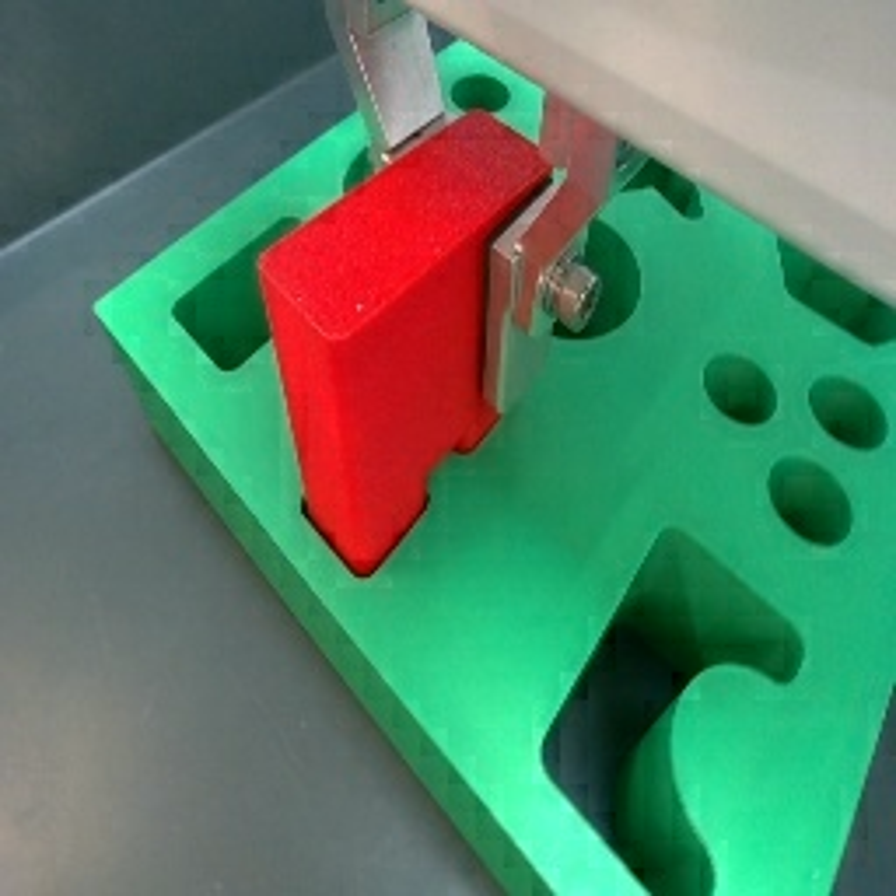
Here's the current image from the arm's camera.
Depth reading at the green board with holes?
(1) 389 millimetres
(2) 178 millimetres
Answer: 2
